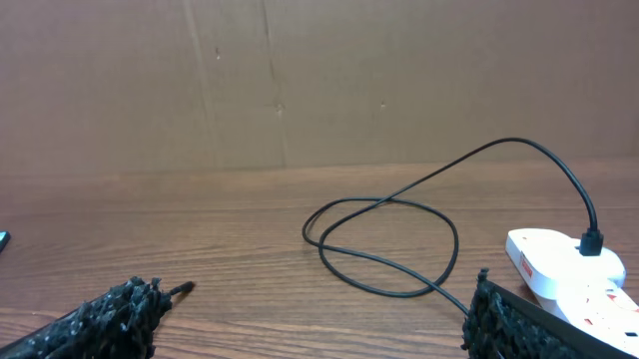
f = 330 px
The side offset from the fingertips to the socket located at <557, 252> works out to 0.220 metres right.
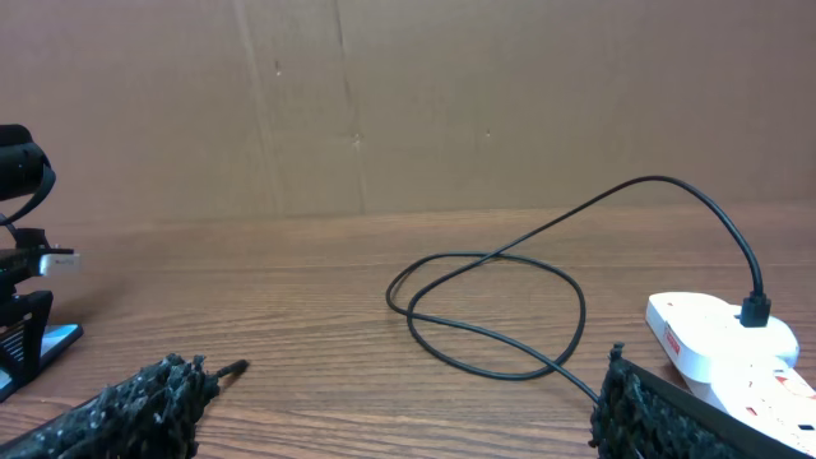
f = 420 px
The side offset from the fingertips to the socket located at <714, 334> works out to 0.212 metres right.
